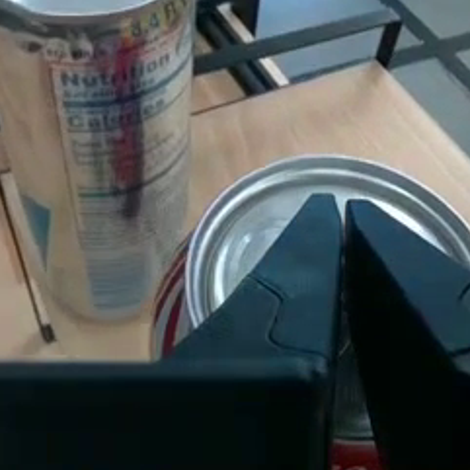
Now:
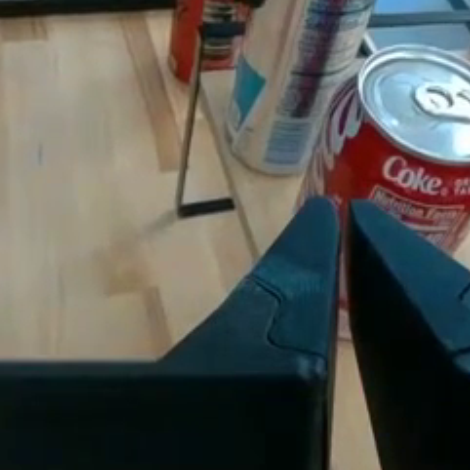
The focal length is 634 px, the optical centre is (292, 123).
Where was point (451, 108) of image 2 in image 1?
hidden
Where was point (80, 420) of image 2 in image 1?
on the gripper
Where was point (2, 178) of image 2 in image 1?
out of view
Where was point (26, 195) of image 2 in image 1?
out of view
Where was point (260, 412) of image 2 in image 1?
on the gripper
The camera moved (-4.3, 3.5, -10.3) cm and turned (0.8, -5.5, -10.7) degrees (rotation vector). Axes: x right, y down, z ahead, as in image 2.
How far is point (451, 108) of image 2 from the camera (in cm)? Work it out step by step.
Match in image 1: hidden, so can't triangulate
Depth ~ 21.2 cm
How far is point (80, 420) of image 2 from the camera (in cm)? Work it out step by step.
Match in image 1: it moves with the camera, so can't triangulate
Depth ~ 3.4 cm
